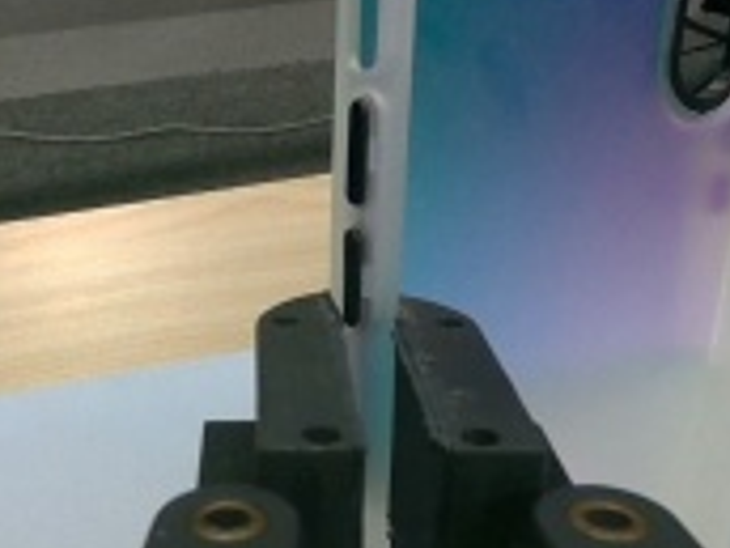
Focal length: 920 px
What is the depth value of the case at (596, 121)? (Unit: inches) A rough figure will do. 6 inches
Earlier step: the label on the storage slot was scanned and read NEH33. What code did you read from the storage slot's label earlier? The storage slot's label read NEH33.
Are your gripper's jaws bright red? No, they are black or dark grey.
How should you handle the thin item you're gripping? Hold it gently but firmly by its edge, so it doesn't bend or slip.
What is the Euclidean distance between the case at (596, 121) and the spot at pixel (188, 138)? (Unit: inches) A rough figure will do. 53 inches
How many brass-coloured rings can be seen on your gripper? Two
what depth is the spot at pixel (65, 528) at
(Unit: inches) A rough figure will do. 9 inches
